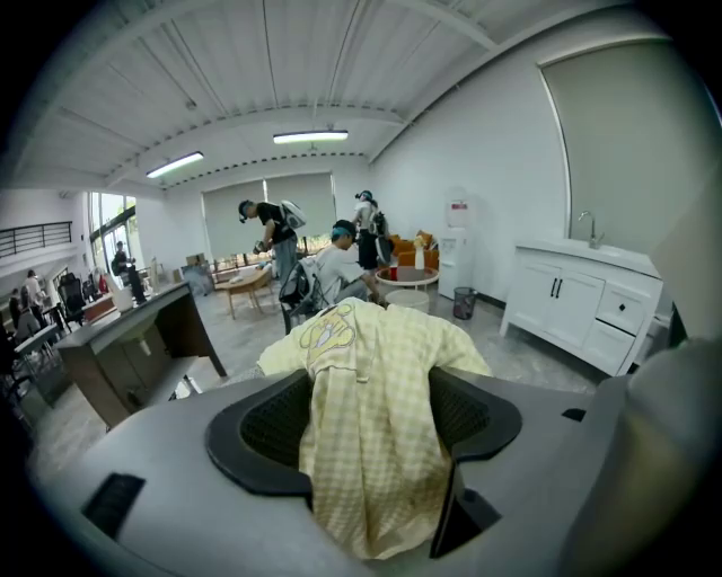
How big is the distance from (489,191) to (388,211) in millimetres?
2364

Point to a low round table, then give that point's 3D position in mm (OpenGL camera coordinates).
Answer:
(405, 273), at (381, 143, -1600)

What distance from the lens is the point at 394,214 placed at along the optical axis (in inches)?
132.87

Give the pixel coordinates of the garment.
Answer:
[372, 441]

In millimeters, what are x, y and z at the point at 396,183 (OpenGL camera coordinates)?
(606, 2071, -3015)

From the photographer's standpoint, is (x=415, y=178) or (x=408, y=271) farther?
(x=415, y=178)

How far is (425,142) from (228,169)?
4.168 metres

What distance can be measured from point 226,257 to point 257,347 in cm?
346.2

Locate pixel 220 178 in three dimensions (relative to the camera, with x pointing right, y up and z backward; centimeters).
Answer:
(-334.6, 253.9, -281.7)

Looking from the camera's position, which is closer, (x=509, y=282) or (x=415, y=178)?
(x=509, y=282)

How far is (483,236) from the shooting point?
1649mm

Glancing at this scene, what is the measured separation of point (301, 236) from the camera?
3.873m

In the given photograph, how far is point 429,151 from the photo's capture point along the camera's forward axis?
203.0 centimetres

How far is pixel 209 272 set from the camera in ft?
10.617

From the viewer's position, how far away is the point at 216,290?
3.338m

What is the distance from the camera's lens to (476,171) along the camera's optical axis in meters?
1.488

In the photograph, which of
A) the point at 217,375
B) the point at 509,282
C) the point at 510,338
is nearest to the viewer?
the point at 217,375

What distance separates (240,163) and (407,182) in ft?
12.122

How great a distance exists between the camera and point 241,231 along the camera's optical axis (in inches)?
133.85
